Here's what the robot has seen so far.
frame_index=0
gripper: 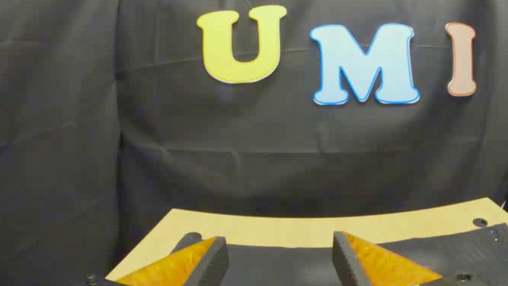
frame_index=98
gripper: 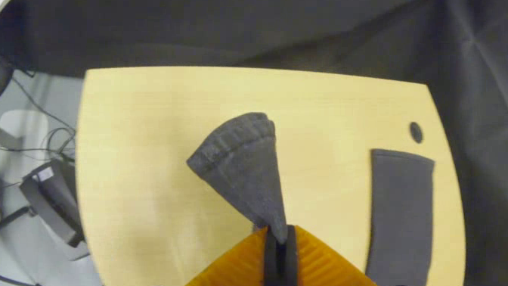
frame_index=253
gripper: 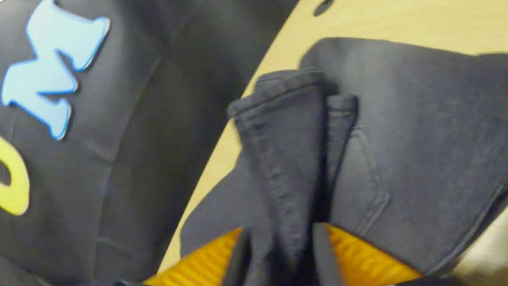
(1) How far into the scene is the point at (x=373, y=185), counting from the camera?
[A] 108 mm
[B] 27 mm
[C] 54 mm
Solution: A
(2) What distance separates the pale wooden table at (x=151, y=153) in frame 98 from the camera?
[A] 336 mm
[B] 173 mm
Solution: A
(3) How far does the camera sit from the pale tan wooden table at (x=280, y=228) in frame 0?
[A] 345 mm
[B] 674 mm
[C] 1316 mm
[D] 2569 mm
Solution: B
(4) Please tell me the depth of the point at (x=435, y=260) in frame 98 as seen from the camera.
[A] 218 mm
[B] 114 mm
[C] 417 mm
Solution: C
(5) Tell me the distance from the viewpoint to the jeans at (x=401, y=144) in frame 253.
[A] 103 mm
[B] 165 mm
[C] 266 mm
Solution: A
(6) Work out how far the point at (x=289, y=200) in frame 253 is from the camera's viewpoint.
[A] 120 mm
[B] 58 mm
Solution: A
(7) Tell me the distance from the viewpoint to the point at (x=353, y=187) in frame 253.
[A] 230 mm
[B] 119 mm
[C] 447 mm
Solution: B
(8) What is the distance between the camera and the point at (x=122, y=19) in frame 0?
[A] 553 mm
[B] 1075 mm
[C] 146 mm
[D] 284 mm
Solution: B
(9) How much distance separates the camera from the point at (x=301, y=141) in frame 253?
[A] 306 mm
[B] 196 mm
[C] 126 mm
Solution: C
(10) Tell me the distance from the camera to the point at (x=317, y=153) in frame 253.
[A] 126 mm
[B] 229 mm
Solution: A
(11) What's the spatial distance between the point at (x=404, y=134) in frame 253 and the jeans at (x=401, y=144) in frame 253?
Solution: 6 mm
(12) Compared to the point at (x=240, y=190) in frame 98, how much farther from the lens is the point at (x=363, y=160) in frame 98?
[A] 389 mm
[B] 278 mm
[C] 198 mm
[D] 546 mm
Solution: B
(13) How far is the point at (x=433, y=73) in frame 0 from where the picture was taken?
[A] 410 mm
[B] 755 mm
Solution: B
